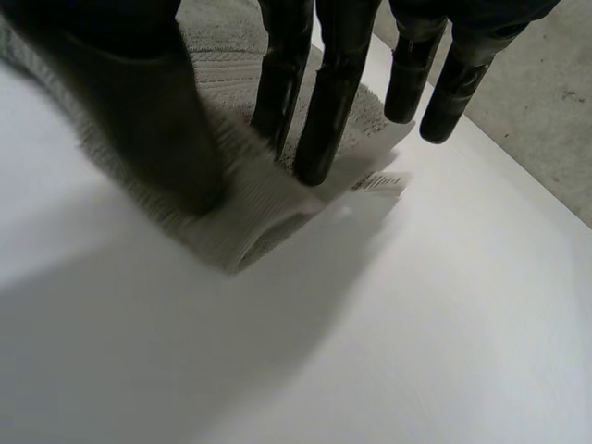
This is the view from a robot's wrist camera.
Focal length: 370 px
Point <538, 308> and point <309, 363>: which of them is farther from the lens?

Point <538, 308> is further.

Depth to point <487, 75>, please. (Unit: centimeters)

That's 54.7 cm.

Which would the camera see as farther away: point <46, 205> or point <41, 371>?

Farther: point <46, 205>

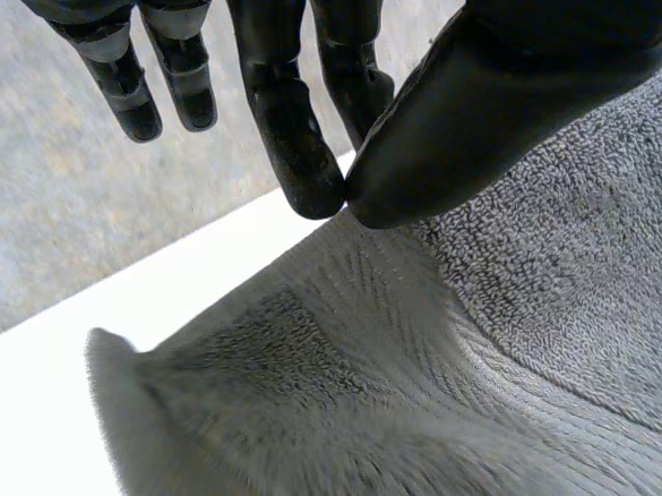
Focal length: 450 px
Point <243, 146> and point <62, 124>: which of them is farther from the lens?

Point <243, 146> is further.

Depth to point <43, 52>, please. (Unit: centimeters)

That's 48.9 cm.

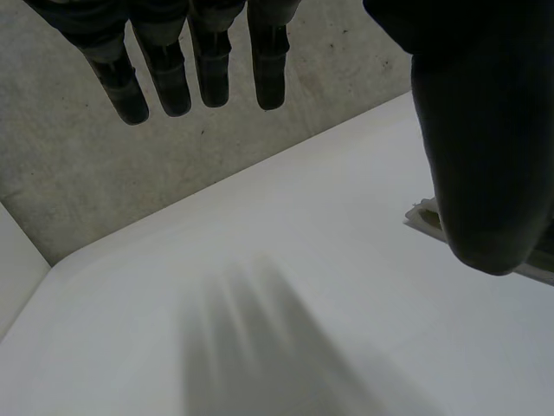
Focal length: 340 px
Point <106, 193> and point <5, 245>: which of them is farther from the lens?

Point <106, 193> is further.

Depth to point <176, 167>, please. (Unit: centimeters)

That's 65.1 cm.

